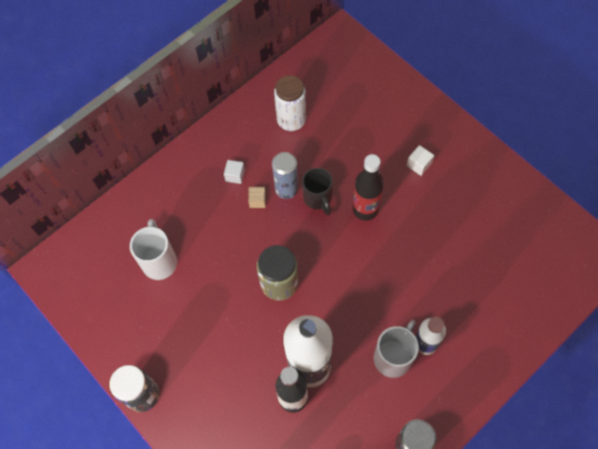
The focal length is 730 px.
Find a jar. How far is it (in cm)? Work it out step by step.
Position in the image: (290, 103)
Edge pixels: (276, 103), (305, 103)
Apparent size = 305 - 276 = 29 px
Actual size: about 6.6 cm
Depth = focal length * actual size / apparent size = 730 * 6.6 / 29 = 166.1 cm
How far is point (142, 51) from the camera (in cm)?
281.8
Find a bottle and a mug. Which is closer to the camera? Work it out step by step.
Bottle: pixel (309, 348), depth: about 128.3 cm
Mug: pixel (395, 351), depth: about 154.1 cm
Comparison: 128.3 < 154.1
Answer: bottle
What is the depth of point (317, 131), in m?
1.761
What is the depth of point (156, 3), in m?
2.909
